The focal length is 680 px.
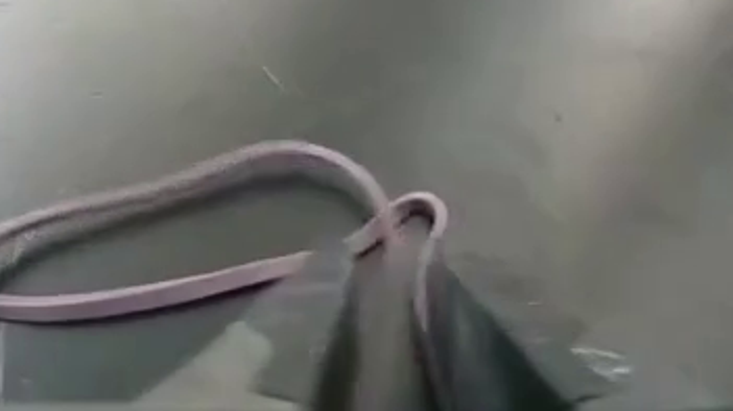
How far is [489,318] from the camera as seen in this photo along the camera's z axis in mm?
77

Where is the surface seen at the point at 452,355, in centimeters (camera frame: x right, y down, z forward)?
(1.1, 2.0, 9.3)

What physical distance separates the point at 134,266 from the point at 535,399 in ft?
0.21

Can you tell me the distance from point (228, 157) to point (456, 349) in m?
0.05

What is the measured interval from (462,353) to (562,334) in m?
0.02

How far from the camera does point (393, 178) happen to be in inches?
4.31

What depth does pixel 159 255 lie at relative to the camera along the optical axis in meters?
0.10

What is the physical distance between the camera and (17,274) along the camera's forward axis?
0.328 feet

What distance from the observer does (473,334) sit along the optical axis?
0.08 metres

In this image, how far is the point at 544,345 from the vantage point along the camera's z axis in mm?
71

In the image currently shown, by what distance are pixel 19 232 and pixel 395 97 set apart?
0.06 meters

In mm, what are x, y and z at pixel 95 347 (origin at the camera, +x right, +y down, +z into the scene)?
(-39, 20, 97)

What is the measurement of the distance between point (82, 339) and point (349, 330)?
40 mm

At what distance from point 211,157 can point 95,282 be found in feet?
0.09

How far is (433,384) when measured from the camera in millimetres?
100

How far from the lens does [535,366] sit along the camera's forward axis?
0.219 ft

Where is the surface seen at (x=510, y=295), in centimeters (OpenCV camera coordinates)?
(1.7, 1.1, 8.4)

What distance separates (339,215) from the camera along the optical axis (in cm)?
10.7
